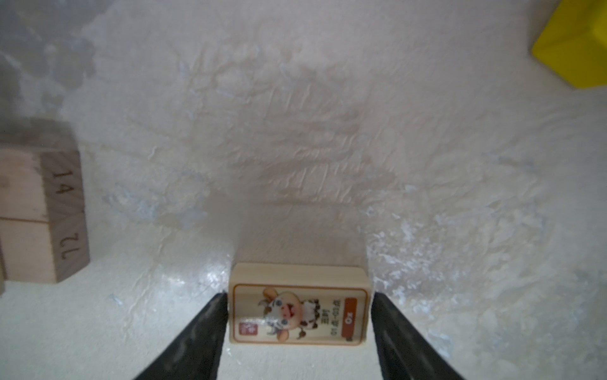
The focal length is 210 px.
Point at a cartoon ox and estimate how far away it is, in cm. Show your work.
Pixel: (287, 313)
Edges: (263, 311), (317, 324)
Apparent size = √((317 - 263)² + (324 - 311)²) = 56 px
Real size ≈ 2.3 cm
Distance = focal length × real size / apparent size = 210 × 2.3 / 56 = 8.6 cm
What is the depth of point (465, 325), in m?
0.111
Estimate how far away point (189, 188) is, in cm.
9.3
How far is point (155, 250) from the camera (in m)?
0.099
